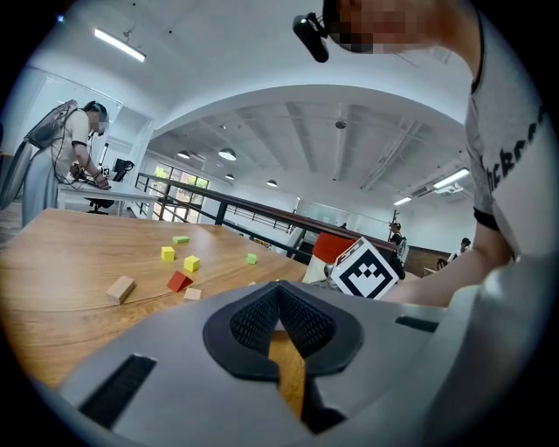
Which one is less deep in the scene, the point at [299, 118] or the point at [178, 264]?
=> The point at [178, 264]
Where along the depth axis is the point at [238, 174], counting from the camera? Round it. Write numbers in words.
=> Two hundred thirty-eight inches
Does the gap between the lens and the point at [213, 251] exceed 11 inches? (yes/no)
=> Yes
Can you tell how far the point at [358, 226] is from the camera? Round it. Write numbers in words.
=> One hundred eighty-eight inches
Can you estimate how far the point at [238, 174] is from the point at [213, 251]? Round it. Write numbers in words.
=> Two hundred forty-five inches
Which one is closer to the lens, the point at [283, 306] or the point at [166, 267], in this image?
=> The point at [283, 306]
How far would I have to move to get from the point at [299, 118] to the point at [178, 264] in a straight line? Round it. Write numbers in words.
=> One hundred forty-four inches
